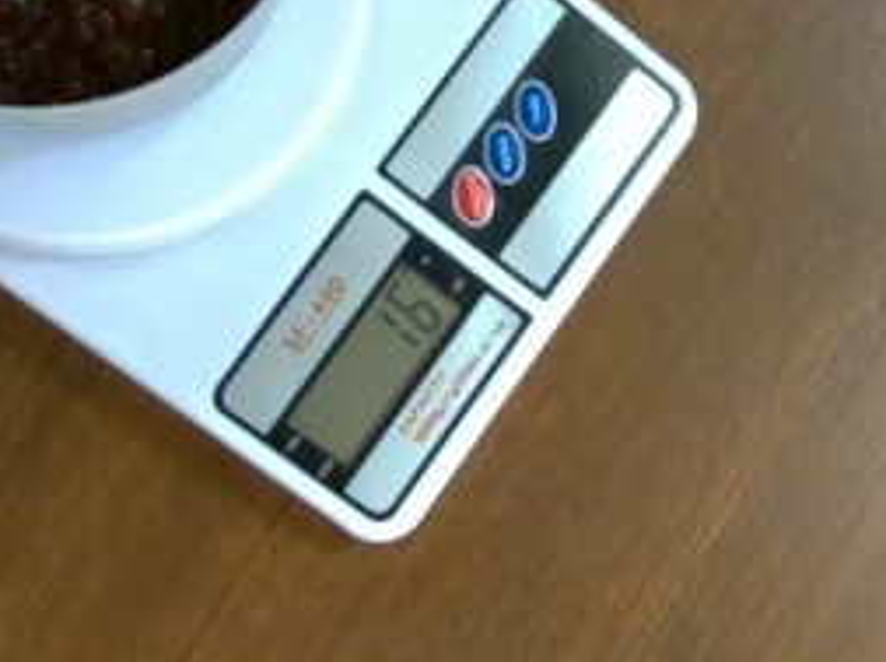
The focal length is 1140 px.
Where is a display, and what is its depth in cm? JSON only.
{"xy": [393, 338], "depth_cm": 29.7}
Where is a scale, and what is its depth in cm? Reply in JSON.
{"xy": [316, 250], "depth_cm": 29.3}
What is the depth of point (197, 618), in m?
0.31
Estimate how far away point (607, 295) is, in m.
0.32
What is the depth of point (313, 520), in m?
0.31
